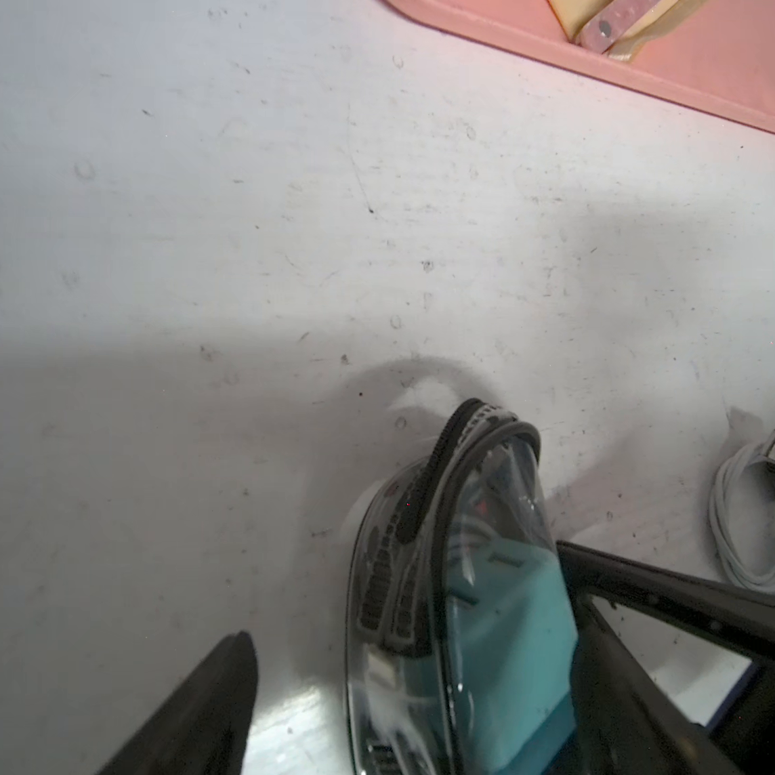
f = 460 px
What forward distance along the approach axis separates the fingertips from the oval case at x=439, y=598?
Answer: 0.9 centimetres
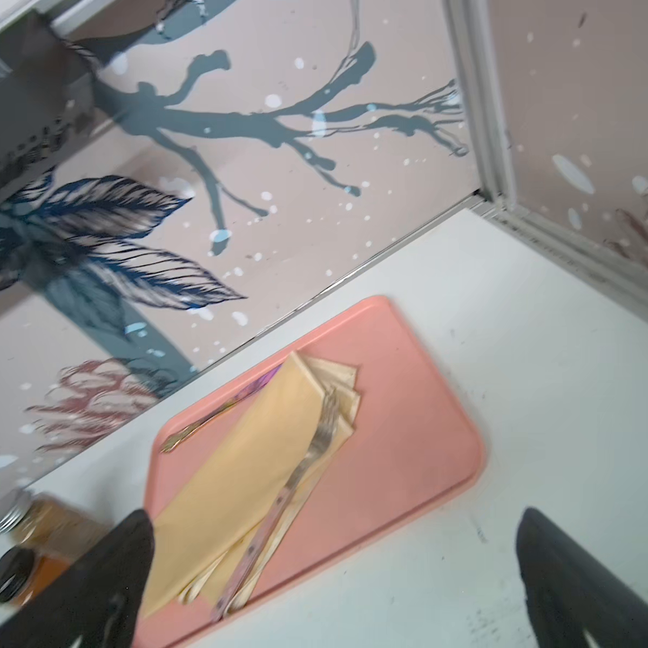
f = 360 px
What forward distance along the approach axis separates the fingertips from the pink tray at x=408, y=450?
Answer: 19.7 centimetres
